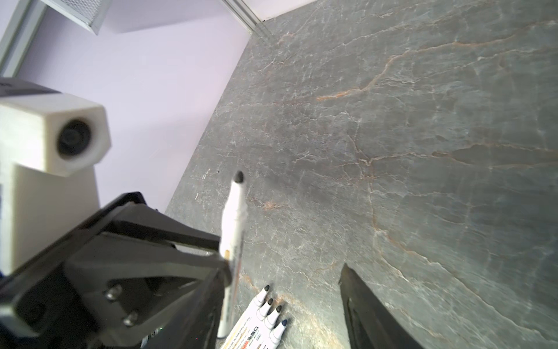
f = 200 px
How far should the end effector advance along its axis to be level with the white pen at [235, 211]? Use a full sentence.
Projected onto the approach axis, the distance from the fingertips to the white pen at [235, 211] comes to 2.1 cm.

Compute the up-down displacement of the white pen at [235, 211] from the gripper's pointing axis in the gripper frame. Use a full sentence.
To bring the jaws onto the white pen at [235, 211] vertically in the wrist view, the gripper should travel 2.2 cm up.

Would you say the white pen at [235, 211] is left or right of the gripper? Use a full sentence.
The white pen at [235, 211] is positioned to the gripper's left.

